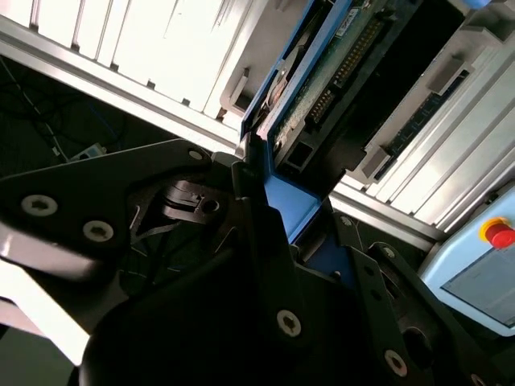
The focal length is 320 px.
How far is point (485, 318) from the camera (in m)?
0.476
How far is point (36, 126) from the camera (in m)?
1.222
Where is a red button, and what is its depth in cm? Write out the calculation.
Pixel: (500, 235)
Endpoints: (500, 223), (500, 248)
Size in the image = 248 - 223 = 25 px
Real size ≈ 2.9 cm
Distance from the camera = focal length · real size / size in the image = 320 · 2.9 / 25 = 37.1 cm
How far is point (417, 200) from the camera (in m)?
0.411
